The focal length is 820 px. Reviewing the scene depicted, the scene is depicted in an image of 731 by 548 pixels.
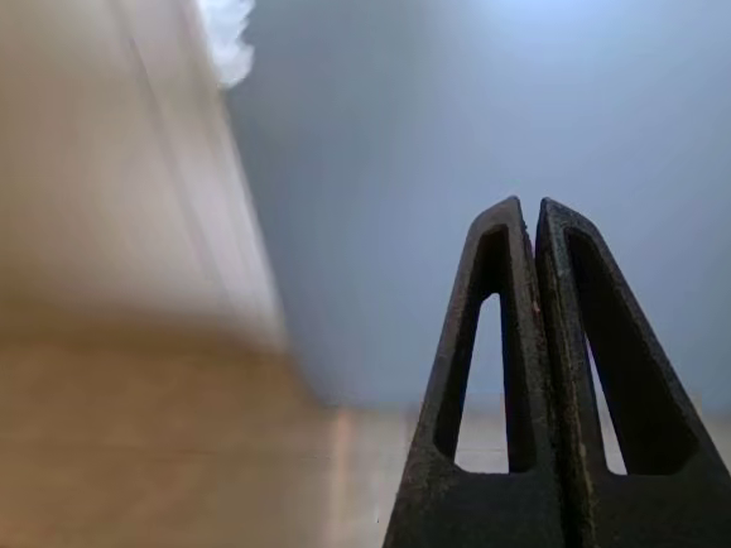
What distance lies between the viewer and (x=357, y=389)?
1054mm

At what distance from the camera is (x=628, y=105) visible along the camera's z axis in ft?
1.994

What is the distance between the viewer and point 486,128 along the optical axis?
64.2cm

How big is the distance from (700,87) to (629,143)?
75 millimetres

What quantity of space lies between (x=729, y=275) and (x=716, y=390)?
0.853 feet

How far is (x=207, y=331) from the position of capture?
1113 millimetres

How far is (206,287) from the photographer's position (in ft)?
3.354

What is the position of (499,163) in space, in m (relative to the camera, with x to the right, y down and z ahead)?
(0.112, -0.095, 0.675)

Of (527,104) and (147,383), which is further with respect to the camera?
(147,383)

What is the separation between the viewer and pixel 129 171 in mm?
849

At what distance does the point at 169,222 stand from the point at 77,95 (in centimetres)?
19.0

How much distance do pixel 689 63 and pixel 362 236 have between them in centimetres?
33.9

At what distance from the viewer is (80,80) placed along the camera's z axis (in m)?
0.749

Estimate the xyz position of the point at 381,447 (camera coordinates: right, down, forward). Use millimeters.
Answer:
(22, 224, 1076)

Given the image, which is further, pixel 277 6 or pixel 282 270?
pixel 282 270

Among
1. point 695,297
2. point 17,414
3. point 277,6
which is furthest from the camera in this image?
point 17,414

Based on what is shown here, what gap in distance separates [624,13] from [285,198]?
33.9cm

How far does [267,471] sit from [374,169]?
0.527m

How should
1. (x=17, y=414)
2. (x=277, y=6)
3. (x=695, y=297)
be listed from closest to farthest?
(x=277, y=6) < (x=695, y=297) < (x=17, y=414)

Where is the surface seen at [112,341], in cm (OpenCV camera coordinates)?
(-34.2, 8.9, 115.8)

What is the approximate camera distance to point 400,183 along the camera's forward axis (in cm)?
70.8

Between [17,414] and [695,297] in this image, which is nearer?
[695,297]

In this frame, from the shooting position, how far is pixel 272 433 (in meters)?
1.102
